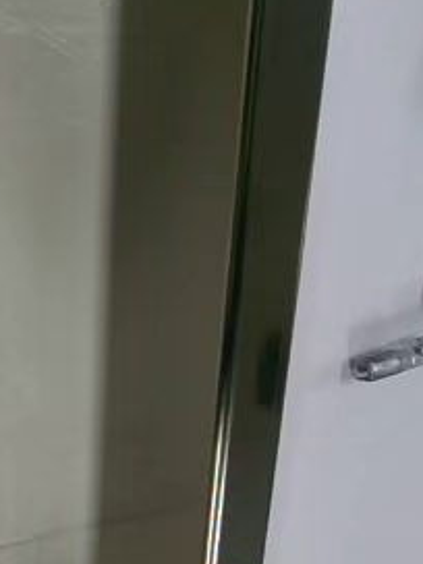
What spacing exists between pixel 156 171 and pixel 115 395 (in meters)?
0.043

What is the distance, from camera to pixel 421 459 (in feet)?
0.668

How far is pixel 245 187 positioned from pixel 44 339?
0.048 m

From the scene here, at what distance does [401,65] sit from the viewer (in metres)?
0.158

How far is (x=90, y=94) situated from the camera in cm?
13.0

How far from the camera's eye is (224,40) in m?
0.138

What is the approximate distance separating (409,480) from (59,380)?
99mm

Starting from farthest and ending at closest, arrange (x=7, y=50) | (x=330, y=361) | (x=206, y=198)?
1. (x=330, y=361)
2. (x=206, y=198)
3. (x=7, y=50)

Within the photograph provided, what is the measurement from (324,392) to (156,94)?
78 millimetres

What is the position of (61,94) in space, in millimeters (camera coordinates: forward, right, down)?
(127, -24, -30)

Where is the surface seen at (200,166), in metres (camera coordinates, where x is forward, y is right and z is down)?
(0.145, -0.002, -0.020)

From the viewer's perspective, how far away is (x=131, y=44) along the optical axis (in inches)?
5.13

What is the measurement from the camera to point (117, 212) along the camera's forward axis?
0.140 meters

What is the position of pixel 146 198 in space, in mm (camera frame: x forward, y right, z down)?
(142, -11, -15)

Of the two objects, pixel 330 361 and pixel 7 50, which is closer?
pixel 7 50

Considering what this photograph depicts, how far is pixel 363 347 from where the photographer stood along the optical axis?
0.591 feet

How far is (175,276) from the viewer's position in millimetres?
151

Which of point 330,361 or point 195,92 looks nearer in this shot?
point 195,92

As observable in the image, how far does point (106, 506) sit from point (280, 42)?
0.320 ft

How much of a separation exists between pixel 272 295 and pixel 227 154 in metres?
0.033

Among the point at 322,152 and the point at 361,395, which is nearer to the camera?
the point at 322,152

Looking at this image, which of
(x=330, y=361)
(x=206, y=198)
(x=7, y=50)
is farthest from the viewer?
(x=330, y=361)

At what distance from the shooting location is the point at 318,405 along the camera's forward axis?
181 mm
